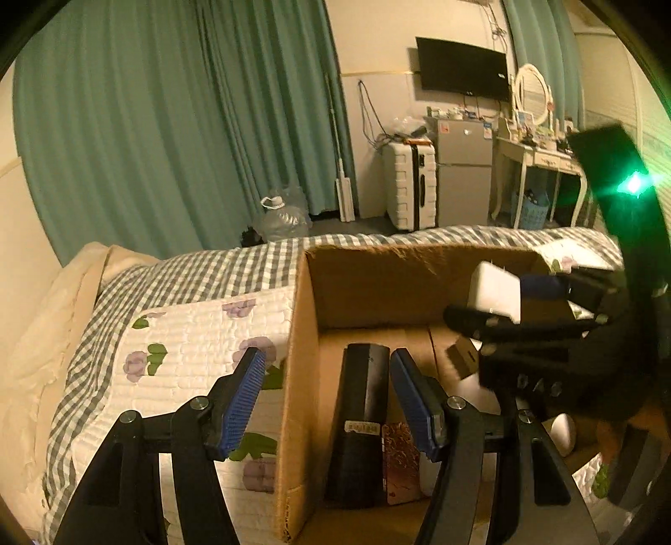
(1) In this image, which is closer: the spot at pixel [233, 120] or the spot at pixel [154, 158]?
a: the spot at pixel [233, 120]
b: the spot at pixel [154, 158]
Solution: b
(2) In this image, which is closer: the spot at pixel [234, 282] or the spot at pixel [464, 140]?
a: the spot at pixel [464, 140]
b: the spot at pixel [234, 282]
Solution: b
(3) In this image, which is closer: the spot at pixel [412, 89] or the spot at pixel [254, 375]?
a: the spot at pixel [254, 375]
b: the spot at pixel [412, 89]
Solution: a
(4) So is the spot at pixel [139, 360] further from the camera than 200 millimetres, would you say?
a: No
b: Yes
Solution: b
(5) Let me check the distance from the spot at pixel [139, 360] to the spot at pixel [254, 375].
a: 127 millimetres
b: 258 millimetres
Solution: b
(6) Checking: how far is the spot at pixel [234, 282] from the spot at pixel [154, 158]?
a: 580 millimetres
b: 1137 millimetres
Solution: b
